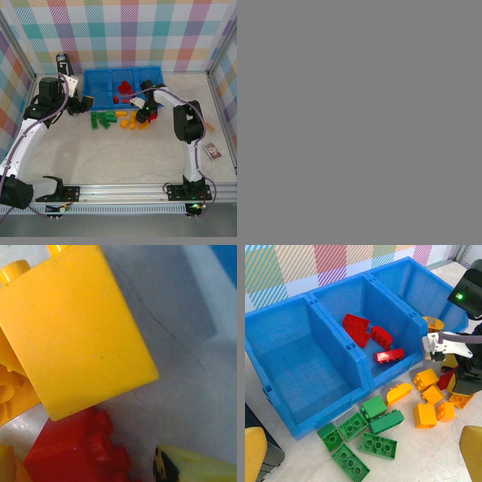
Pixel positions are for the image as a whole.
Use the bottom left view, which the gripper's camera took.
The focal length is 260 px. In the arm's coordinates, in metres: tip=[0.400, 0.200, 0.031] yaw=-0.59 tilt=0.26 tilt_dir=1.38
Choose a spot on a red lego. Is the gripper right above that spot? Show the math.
Red lego: pixel (77, 465)
Going straight down, the gripper lands at: (84, 459)
Offset right in the image ≈ -0.001 m
Offset up in the image ≈ 0.009 m (measured in the arm's xy plane; from this camera angle, the point appears below the landing spot)
Image right, in the arm's axes = (cos(yaw), sin(yaw)) = (cos(-0.59), sin(-0.59)) = (0.831, -0.556)
Image up, in the arm's axes = (-sin(yaw), cos(yaw)) = (0.556, 0.831)
Move = offset right * image right + offset up * image up = -0.001 * (0.831, -0.556) + 0.009 * (0.556, 0.831) = (0.004, 0.008) m
Target = tip + move = (0.400, 0.200) + (0.004, 0.008) = (0.404, 0.208) m
Length of the move = sqrt(0.004^2 + 0.008^2) = 0.009 m
Lined up (within 0.02 m)? 0.009 < 0.02, so yes
